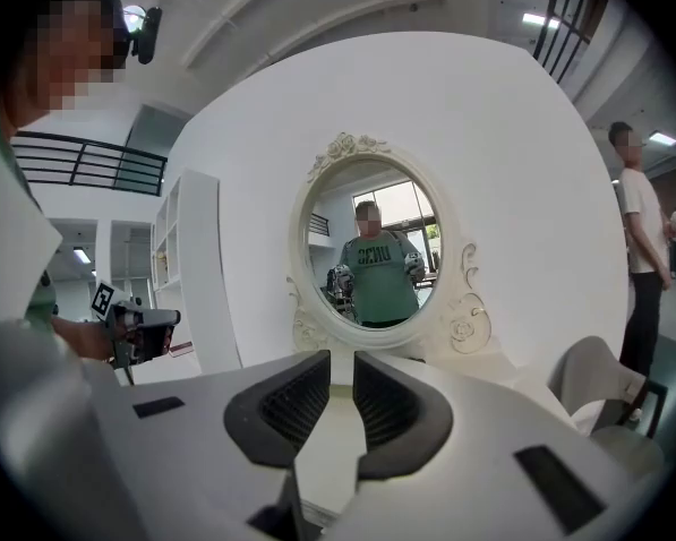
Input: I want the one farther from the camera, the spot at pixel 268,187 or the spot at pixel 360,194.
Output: The spot at pixel 268,187
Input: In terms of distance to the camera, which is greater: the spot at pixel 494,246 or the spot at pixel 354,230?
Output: The spot at pixel 354,230
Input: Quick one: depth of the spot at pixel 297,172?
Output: 24.7 inches
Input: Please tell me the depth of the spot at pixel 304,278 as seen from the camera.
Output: 23.8 inches
